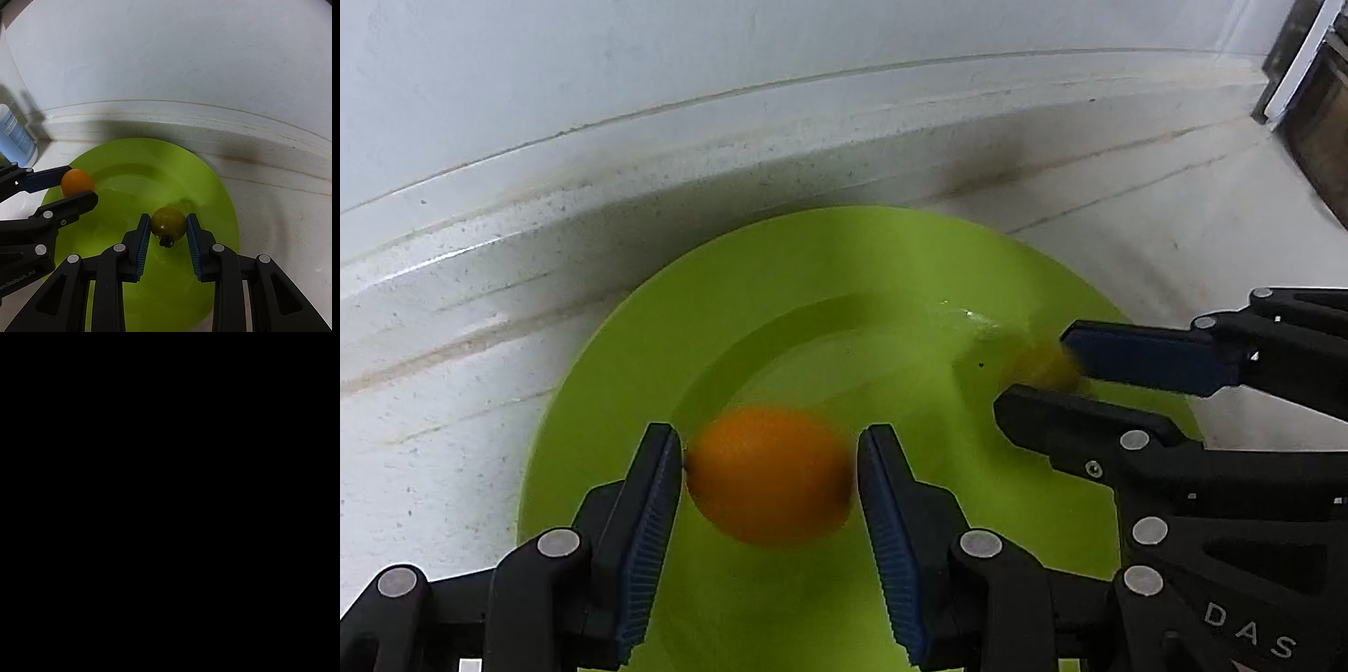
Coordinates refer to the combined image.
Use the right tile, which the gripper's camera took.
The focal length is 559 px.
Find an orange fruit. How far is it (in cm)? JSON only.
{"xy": [772, 473], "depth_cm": 10.3}
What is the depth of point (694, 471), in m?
0.111
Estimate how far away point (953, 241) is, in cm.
19.7
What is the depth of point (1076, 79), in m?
0.229
